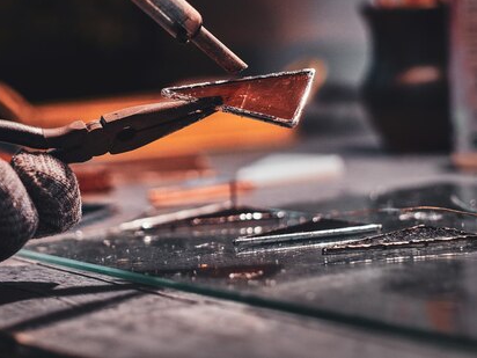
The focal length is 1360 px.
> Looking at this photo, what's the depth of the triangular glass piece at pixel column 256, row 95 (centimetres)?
Depth: 53.5cm.
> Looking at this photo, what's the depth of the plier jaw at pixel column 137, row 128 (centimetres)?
Depth: 53.3cm.
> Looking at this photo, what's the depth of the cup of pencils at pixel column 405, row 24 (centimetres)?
Depth: 92.5cm.
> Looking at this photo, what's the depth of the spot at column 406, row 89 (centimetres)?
Depth: 91.9cm.
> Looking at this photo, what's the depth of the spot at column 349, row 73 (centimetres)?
Depth: 125.1cm.
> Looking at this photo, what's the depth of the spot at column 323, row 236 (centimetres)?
Depth: 54.4cm.
